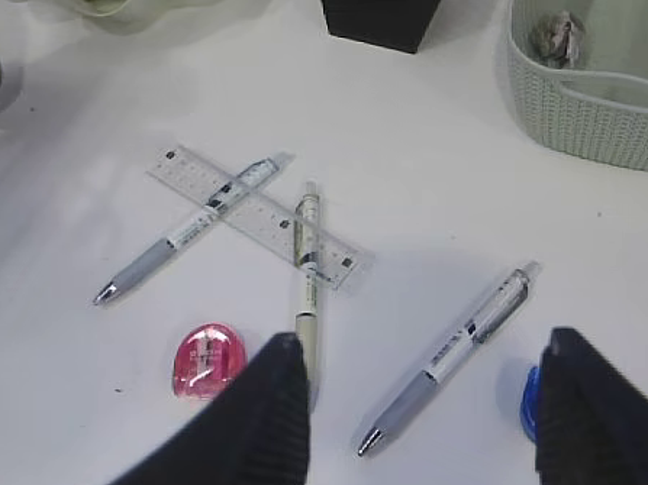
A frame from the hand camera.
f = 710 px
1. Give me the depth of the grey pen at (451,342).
Estimated at 40 centimetres.
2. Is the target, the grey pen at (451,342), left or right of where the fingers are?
The answer is right.
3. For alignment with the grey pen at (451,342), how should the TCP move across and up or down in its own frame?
It's 2 centimetres to the right and 17 centimetres down.
